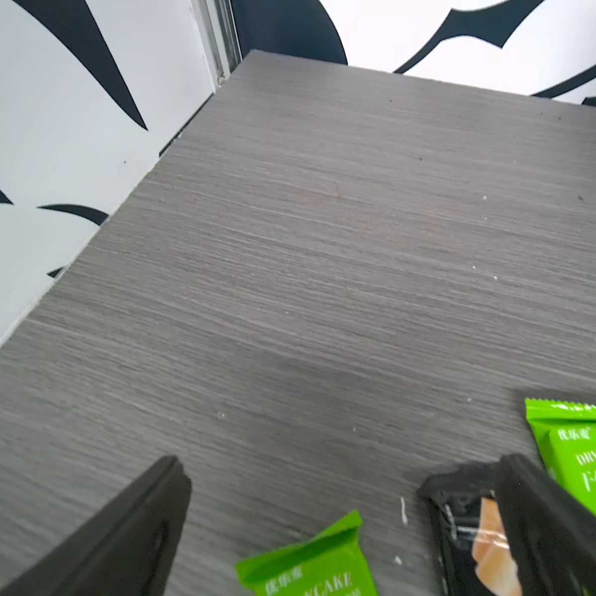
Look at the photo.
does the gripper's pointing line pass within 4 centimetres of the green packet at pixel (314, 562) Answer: No
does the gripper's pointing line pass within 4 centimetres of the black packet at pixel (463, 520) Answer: No
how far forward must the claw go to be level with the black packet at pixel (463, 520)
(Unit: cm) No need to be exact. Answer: Something like 2 centimetres.
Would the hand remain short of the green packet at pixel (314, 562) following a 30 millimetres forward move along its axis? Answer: No
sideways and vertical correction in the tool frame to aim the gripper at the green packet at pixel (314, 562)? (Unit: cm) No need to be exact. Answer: Move 1 centimetre left and 7 centimetres down.
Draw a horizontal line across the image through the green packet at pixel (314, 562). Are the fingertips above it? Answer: Yes.
